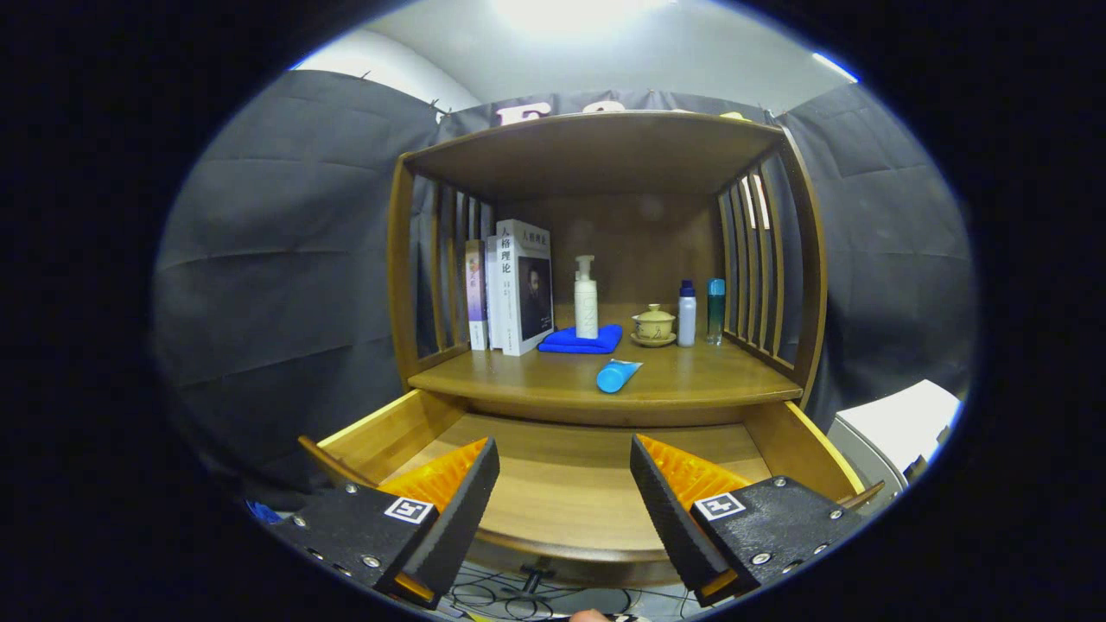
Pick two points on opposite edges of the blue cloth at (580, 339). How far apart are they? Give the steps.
Actual size ≈ 14.5 cm
Edge pixels: (541, 342), (619, 338)
Size in pixels = √((619 − 541)² + (342 − 338)²) = 78 px
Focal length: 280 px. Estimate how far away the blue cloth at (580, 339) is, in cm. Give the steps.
Distance = focal length × actual size ÷ size in pixels = 280 × 14.5 ÷ 78 = 52.1 cm
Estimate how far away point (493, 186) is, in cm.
49.2
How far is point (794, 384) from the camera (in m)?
0.251
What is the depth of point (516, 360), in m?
0.457
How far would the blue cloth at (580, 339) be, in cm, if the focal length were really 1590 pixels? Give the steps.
Distance = focal length × actual size ÷ size in pixels = 1590 × 14.5 ÷ 78 = 295.6 cm
